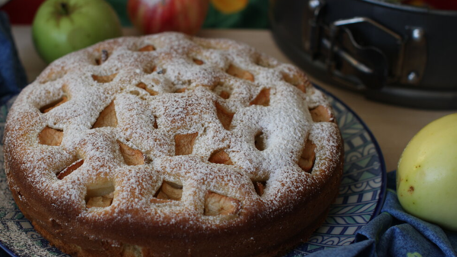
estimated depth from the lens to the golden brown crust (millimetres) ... 527
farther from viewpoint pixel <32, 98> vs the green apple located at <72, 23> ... green apple located at <72, 23>
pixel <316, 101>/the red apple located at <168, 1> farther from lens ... red apple located at <168, 1>
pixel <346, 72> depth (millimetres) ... 655
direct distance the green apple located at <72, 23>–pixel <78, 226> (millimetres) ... 232
